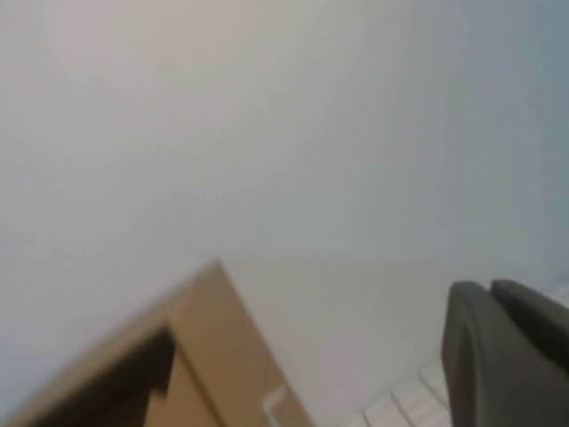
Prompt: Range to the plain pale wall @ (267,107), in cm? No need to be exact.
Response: 61

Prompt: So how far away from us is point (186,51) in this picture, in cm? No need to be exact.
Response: 57

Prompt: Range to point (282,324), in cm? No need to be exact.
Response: 69

